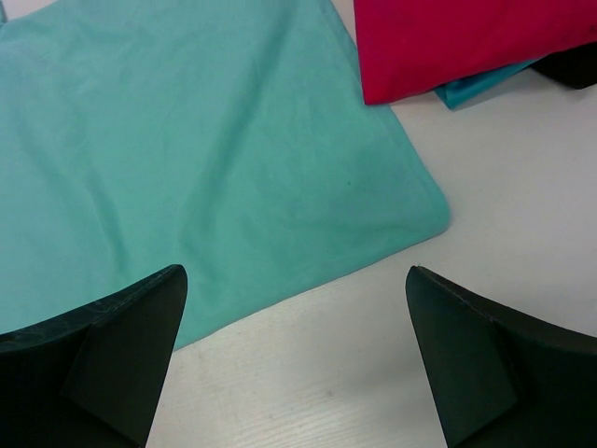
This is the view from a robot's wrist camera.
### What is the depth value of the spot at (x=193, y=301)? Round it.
34 cm.

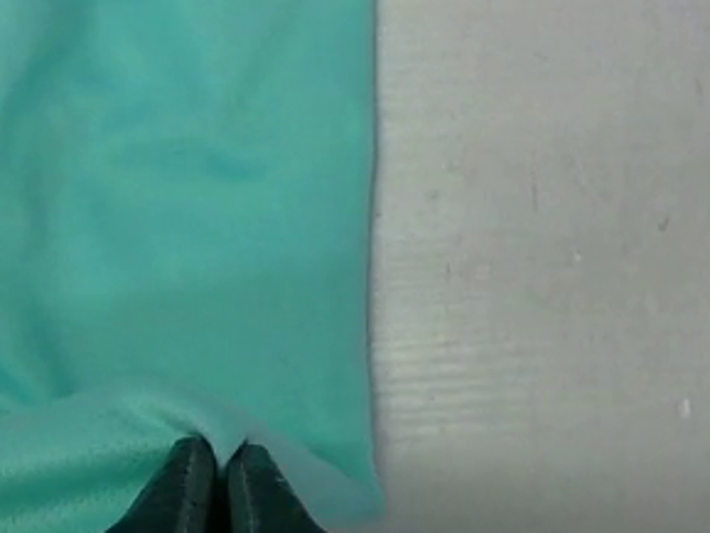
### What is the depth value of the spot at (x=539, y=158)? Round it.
29 cm.

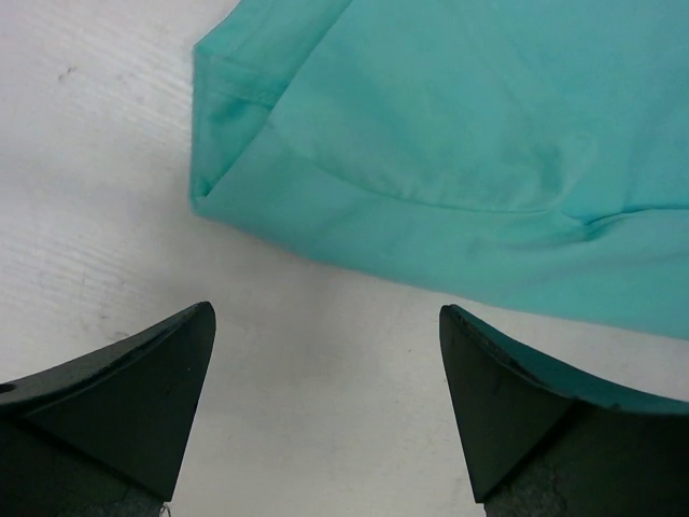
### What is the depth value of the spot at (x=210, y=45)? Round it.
19 cm.

